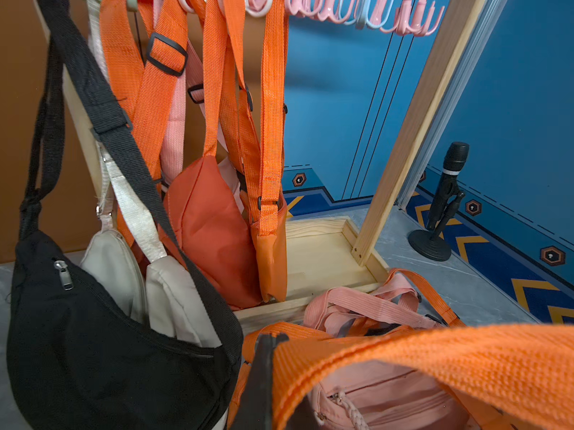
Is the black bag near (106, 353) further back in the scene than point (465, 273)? nope
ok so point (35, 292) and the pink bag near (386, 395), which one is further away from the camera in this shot pink bag near (386, 395)
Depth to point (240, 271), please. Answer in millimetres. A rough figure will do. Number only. 390
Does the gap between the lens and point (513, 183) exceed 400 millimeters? yep
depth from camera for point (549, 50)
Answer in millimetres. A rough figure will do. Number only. 572
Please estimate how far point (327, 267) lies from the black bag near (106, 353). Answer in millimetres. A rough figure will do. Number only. 462
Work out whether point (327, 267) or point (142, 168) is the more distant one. point (327, 267)
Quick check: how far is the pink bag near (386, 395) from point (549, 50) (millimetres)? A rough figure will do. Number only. 778
